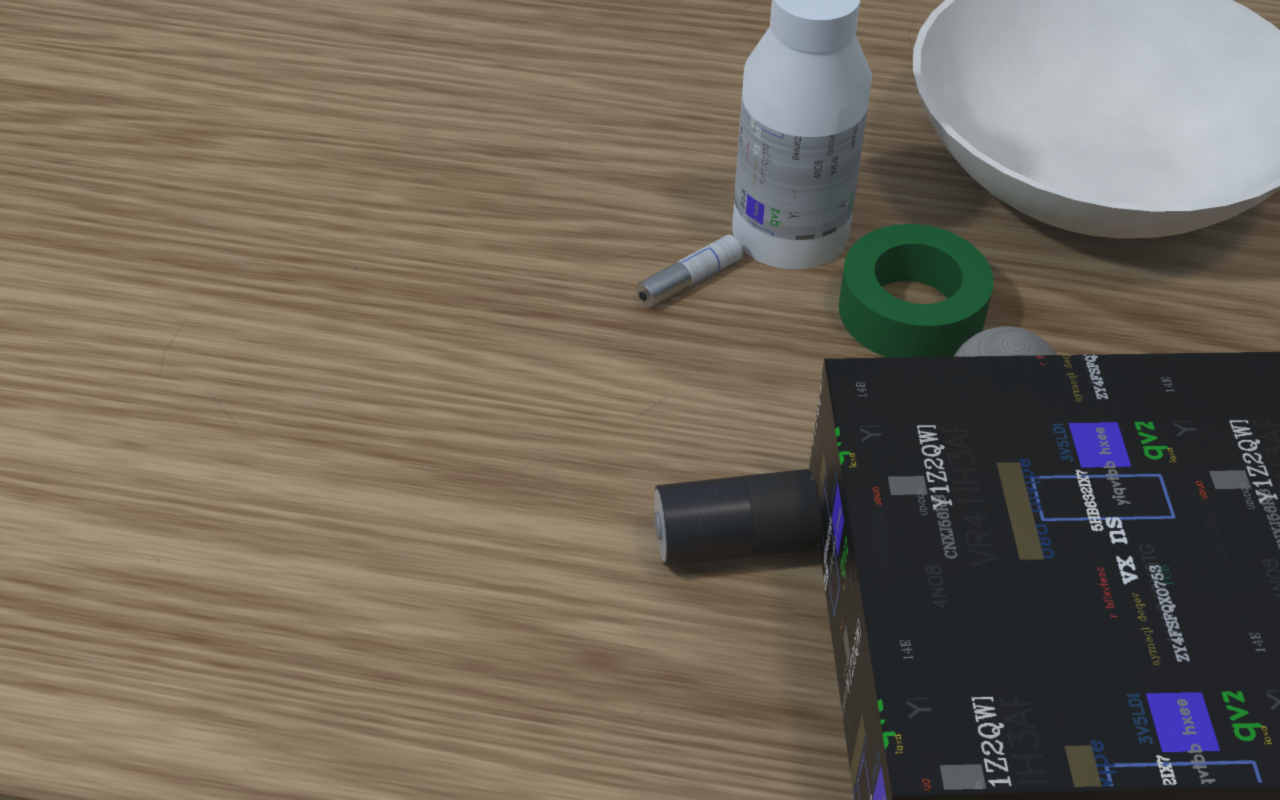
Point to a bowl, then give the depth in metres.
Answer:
[1108, 108], 0.688 metres

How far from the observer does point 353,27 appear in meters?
0.73

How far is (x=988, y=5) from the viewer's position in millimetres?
681

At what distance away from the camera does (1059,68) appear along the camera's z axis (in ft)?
2.28

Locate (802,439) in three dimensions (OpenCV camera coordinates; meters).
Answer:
(0.056, 0.014, 0.566)

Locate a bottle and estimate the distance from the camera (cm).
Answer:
[801,134], 57.8 cm

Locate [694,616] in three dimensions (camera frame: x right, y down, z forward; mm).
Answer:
(17, 68, 516)

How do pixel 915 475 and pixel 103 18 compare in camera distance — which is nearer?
pixel 915 475

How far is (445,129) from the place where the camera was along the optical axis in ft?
2.23

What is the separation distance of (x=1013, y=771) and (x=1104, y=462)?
112 mm

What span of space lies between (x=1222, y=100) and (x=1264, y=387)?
20.5 cm

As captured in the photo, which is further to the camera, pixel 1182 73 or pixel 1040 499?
pixel 1182 73

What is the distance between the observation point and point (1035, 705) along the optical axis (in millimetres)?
430

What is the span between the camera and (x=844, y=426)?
1.627ft

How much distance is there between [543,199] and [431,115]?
72 mm

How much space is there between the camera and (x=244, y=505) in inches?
21.37

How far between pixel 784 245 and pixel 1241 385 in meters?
0.18

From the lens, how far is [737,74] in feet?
2.32

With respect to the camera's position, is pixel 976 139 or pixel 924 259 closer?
pixel 924 259
